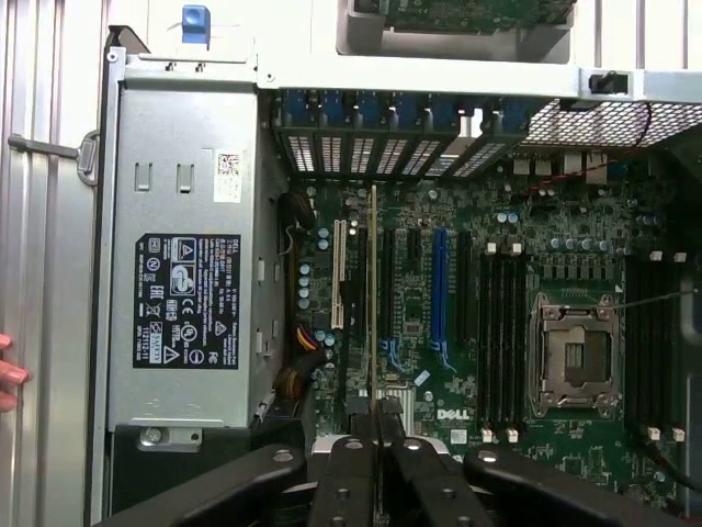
The picture puts the empty socket at x=573, y=358 at a depth of 35.6 cm.
Of the power supply at x=187, y=220 and the motherboard at x=547, y=253, the more distant from the viewpoint is the motherboard.
The Euclidean distance from the motherboard at x=547, y=253 to the power supply at x=187, y=220 measures 28.7 cm.
In this image, the depth of the spot at x=553, y=169 is roughly 35.0 cm.
A straight line from the spot at x=553, y=169 to the spot at x=514, y=155 would be 3.5 cm long.
The distance from the camera to the spot at x=514, y=155 is 34.5 cm.
The camera is separated from the spot at x=462, y=255 by 35.0 cm.
The spot at x=464, y=436 is at a depth of 35.1 cm.
